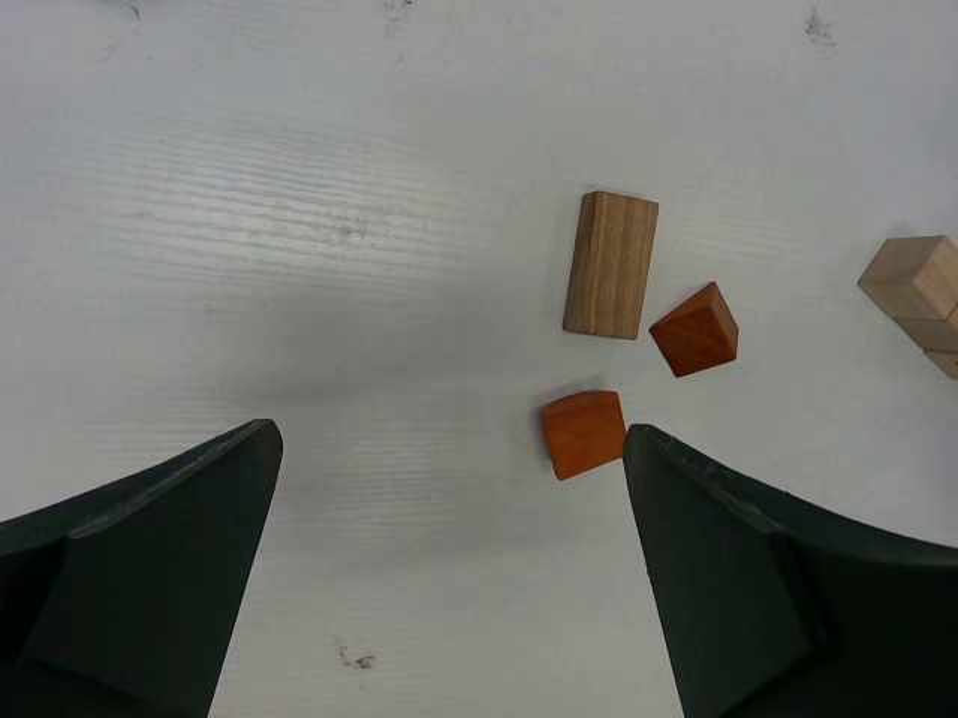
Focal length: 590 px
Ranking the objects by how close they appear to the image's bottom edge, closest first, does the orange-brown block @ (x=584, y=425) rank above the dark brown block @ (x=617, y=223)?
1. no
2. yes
2. yes
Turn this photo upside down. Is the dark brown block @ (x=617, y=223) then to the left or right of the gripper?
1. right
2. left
2. left
